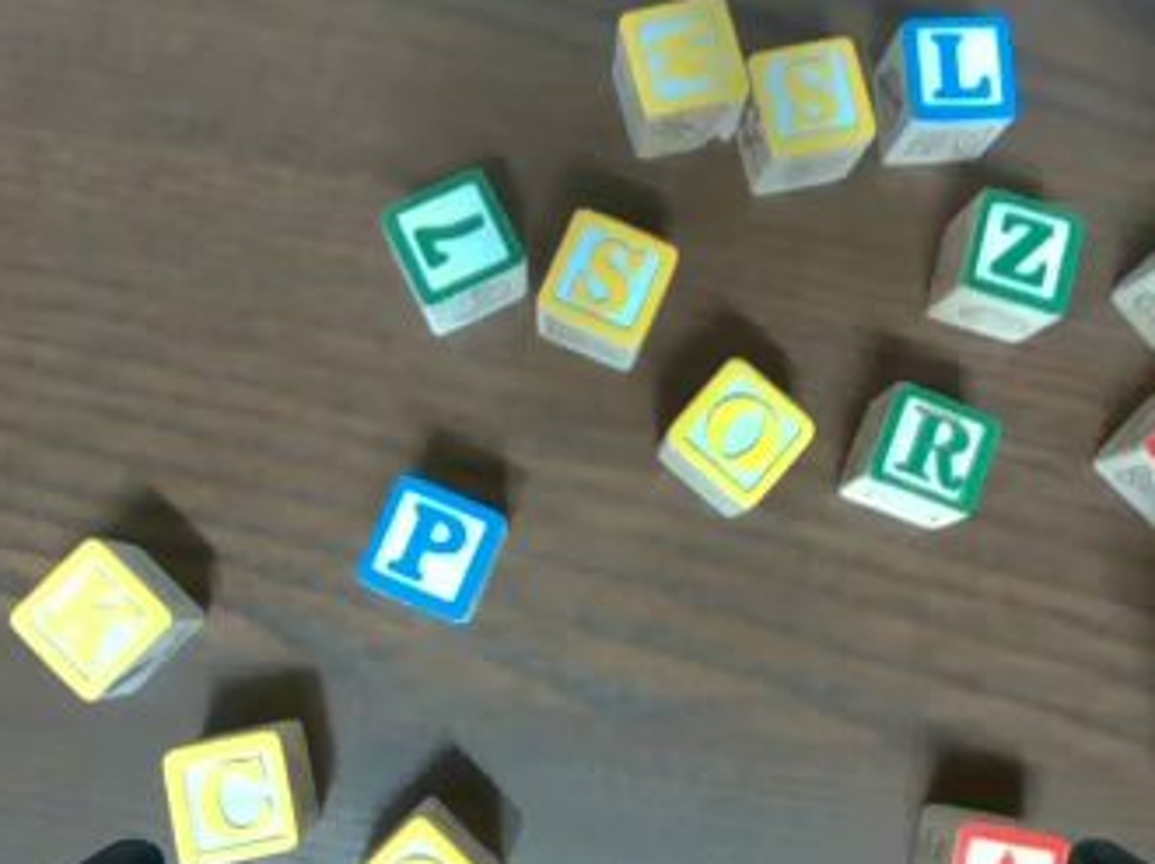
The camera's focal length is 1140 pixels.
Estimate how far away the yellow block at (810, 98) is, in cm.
31.7
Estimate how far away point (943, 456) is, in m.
0.302
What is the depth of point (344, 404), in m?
0.326
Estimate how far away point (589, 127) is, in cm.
33.8
